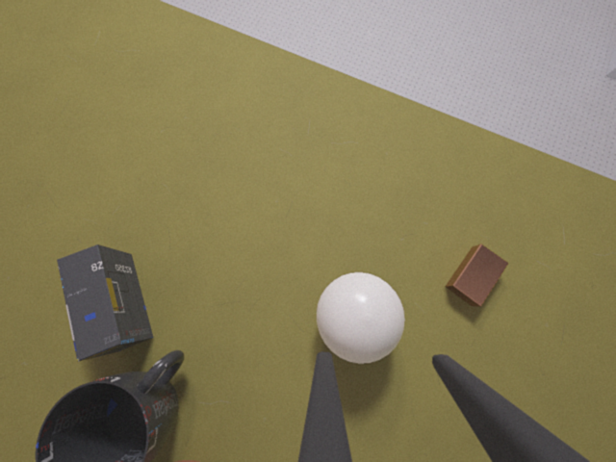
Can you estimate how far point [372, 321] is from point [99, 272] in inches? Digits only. 8.8
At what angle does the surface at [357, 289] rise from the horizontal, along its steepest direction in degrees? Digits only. 38
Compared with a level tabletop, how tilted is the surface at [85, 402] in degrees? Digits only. 84
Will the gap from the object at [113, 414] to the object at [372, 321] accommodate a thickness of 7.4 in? no
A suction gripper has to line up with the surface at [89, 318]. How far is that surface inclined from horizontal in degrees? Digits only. 0
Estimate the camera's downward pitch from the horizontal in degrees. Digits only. 76
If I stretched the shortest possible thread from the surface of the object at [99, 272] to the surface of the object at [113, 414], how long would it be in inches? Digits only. 0.7
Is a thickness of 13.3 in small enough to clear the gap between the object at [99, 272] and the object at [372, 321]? no
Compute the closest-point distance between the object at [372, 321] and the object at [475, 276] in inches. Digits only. 2.4
